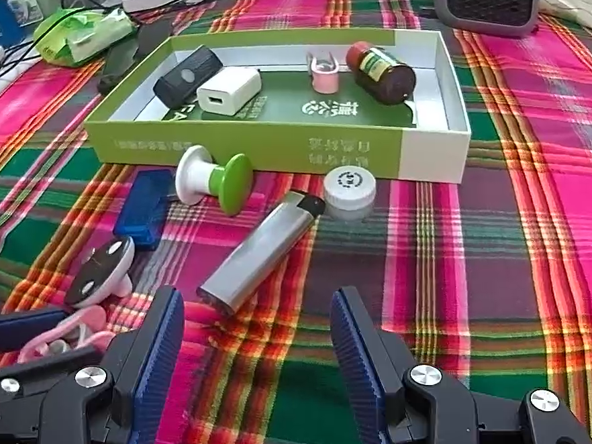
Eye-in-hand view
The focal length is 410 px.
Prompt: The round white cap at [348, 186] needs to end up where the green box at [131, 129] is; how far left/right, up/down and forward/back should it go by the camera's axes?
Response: Left by 12.2 cm; up by 3.7 cm; forward by 4.7 cm.

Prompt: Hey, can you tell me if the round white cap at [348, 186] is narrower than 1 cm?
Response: No.

